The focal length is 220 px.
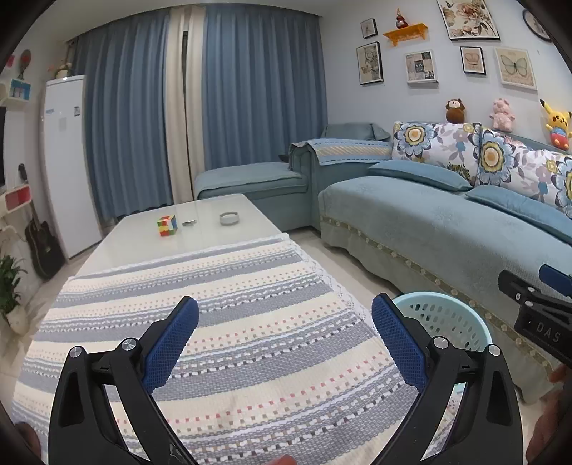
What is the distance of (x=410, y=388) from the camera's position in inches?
7.09

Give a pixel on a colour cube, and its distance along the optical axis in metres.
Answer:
(167, 225), 0.655 metres

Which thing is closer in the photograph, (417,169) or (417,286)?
(417,286)

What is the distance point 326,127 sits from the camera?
2254 mm

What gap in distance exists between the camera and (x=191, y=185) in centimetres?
204.2

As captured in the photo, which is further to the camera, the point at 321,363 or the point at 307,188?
the point at 307,188

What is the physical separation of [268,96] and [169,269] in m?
2.216

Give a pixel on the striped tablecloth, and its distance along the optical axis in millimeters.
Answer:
(250, 322), 313 millimeters

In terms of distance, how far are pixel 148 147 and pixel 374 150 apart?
1977mm

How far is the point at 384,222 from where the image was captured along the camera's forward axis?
2.780 ft

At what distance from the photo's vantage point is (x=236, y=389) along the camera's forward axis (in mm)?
206

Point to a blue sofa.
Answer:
[447,229]

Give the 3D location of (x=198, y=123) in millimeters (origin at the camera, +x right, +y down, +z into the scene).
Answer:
(-874, -1127, 1858)

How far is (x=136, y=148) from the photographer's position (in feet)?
5.414

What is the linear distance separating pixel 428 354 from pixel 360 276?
3.409ft

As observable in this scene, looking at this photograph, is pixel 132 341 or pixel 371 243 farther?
pixel 371 243

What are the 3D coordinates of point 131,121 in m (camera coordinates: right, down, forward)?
(-1.499, -1.120, 1.512)

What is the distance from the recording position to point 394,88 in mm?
1387

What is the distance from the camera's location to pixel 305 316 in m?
0.320

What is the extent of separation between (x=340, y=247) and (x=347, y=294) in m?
0.983

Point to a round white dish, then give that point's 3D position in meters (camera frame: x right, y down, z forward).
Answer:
(229, 218), at (-0.190, -0.061, 0.720)
